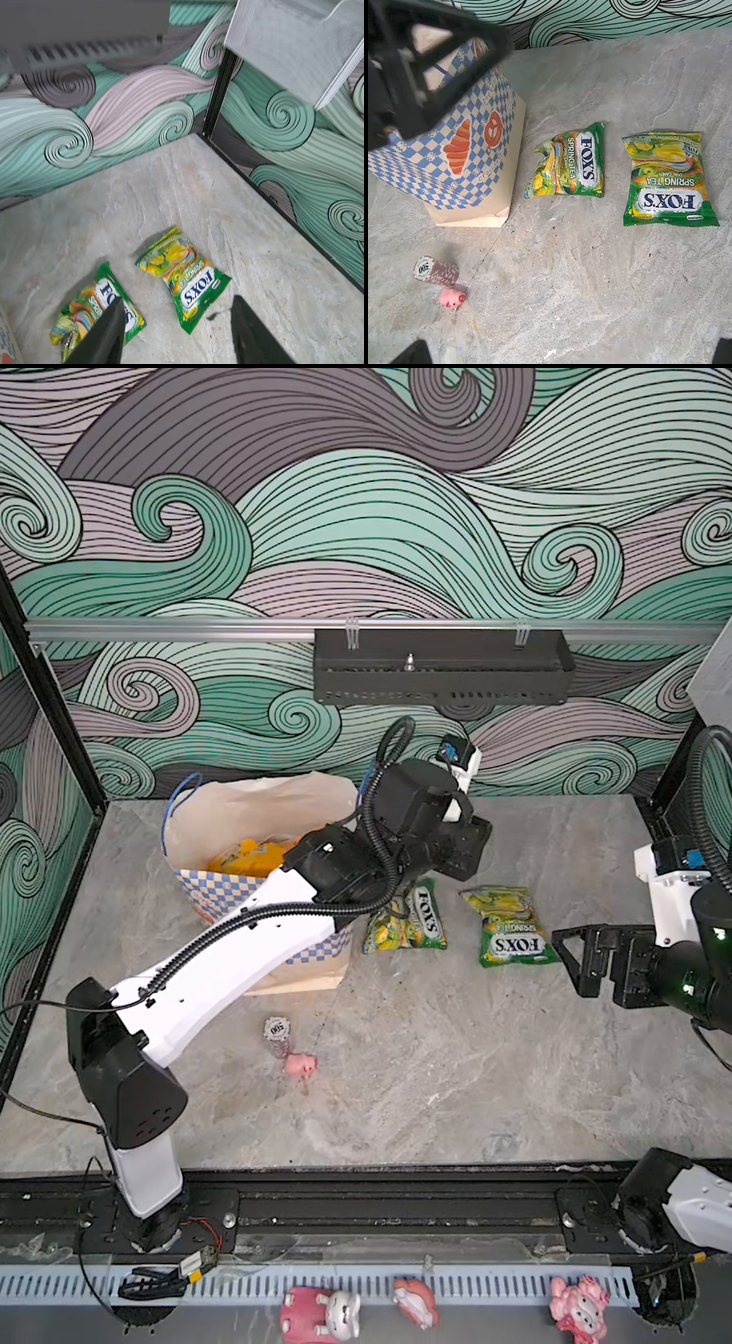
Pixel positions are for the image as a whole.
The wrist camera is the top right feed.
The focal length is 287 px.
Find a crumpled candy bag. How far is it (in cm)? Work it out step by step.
Pixel: (568, 162)
Endpoints: (564, 132), (564, 194)
Apparent size = 194 - 132 = 62 px
Real size: about 11.1 cm
Distance from the camera = focal length * real size / apparent size = 287 * 11.1 / 62 = 51.4 cm
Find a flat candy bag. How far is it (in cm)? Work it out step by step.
Pixel: (668, 181)
Endpoints: (670, 131), (671, 224)
Apparent size = sqrt((671 - 670)^2 + (224 - 131)^2) = 93 px
Real size: about 15.3 cm
Distance from the camera = focal length * real size / apparent size = 287 * 15.3 / 93 = 47.2 cm
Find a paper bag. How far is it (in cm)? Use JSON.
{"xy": [470, 179], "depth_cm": 42.6}
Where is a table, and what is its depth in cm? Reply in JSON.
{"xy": [593, 294], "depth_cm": 45.4}
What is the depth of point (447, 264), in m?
0.513
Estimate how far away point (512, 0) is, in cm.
65.9
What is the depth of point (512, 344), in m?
0.457
